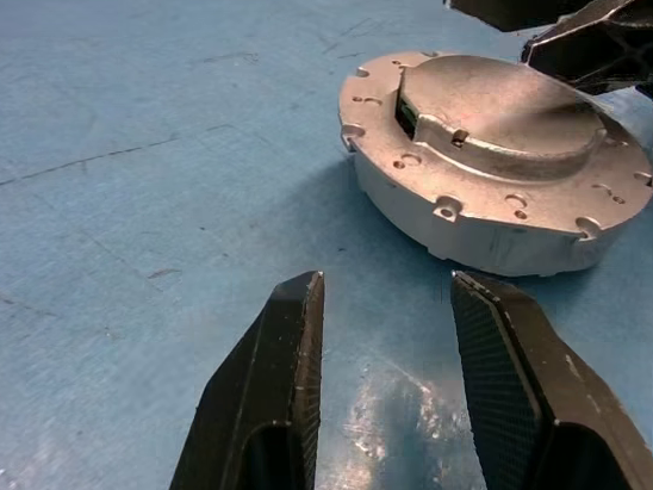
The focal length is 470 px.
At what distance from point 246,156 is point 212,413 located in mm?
122

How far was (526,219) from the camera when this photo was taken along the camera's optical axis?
0.117 meters

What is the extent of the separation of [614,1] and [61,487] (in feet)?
0.532

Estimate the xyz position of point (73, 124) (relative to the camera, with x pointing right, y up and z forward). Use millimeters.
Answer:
(-90, 43, 169)

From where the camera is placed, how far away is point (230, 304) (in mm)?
123

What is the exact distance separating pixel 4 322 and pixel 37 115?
0.303ft

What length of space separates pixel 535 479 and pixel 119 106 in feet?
0.600

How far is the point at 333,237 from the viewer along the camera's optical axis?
0.146 meters

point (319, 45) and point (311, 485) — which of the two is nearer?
point (311, 485)

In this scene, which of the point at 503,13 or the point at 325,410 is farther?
the point at 503,13

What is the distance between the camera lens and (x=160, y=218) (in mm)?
142

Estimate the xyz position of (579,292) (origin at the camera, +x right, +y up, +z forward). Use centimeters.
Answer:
(8.1, -1.5, 14.5)

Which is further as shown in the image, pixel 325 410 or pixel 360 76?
pixel 360 76

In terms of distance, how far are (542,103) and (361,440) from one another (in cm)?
11.0

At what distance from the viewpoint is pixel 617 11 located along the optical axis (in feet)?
0.355

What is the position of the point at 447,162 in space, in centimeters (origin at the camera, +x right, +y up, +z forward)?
(3.3, 2.3, 12.7)

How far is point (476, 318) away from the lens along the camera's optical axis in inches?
3.28

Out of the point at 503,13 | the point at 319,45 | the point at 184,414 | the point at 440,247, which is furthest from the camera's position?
the point at 319,45

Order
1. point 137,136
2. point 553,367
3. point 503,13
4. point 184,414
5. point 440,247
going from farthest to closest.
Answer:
point 137,136
point 503,13
point 440,247
point 184,414
point 553,367

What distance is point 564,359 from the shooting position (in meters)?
0.064

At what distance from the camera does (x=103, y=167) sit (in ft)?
0.506

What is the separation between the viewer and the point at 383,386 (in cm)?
11.2
